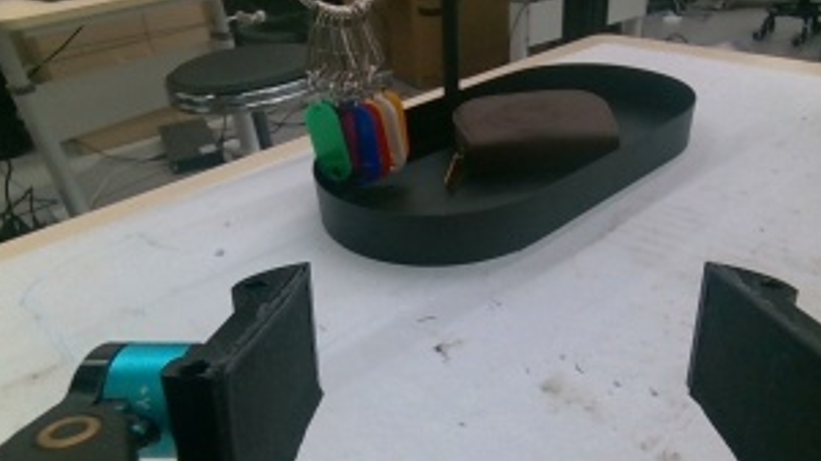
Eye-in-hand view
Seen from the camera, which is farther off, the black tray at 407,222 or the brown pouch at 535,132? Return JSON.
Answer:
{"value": "brown pouch"}
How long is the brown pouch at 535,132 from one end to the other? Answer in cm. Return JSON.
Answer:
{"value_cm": 10.8}
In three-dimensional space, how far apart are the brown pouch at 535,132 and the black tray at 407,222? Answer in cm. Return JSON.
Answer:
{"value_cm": 13.4}
